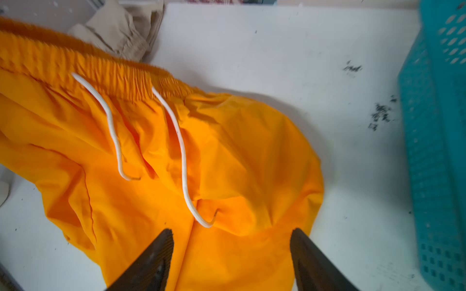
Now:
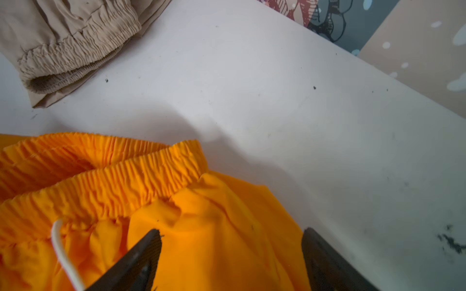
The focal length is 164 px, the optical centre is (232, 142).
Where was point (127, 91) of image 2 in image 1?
hidden
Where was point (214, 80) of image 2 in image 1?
[199, 54]
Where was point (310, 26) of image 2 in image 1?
[245, 2]
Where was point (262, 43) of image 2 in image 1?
[219, 24]
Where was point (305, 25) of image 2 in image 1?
[242, 4]
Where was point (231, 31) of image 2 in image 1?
[200, 26]
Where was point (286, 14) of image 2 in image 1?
[229, 4]
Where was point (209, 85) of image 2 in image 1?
[196, 58]
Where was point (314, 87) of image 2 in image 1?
[256, 32]
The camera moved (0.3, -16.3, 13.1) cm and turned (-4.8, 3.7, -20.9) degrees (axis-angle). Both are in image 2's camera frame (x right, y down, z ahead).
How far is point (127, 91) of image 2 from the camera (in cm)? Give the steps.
Same point in image 1: hidden, so can't triangulate
Depth by eye ≈ 23.9 cm
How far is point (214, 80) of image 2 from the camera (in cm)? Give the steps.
Same point in image 1: (199, 54)
Lens distortion: small, but non-square pixels can throw off triangulation
Depth by eye ≈ 23.7 cm
